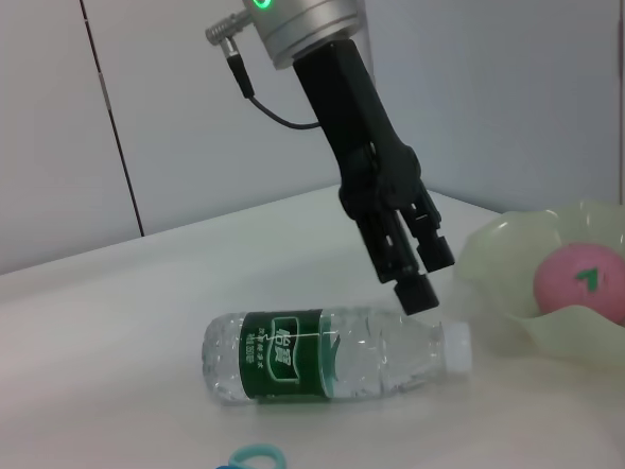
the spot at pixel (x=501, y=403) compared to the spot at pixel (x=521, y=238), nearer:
The spot at pixel (x=501, y=403)
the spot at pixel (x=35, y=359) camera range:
56 cm
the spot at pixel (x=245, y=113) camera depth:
87 cm
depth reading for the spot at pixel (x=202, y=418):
44 cm
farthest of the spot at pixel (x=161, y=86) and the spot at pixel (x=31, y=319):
The spot at pixel (x=161, y=86)
